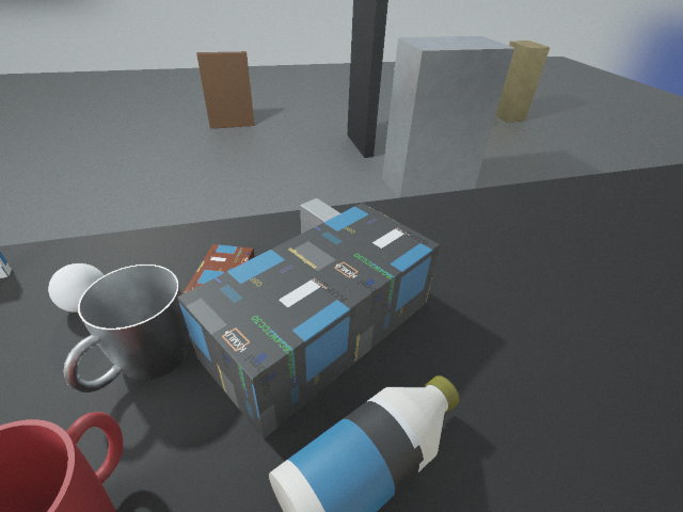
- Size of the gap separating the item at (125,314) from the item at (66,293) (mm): 56
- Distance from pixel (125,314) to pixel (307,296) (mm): 210
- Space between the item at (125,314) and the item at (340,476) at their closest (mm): 159
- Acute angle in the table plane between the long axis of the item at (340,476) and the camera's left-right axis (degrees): 38
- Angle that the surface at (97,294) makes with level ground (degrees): 89
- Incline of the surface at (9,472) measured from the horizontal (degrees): 87
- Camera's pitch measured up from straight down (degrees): 51
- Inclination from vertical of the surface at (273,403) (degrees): 0
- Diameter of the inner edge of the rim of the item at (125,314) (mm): 84
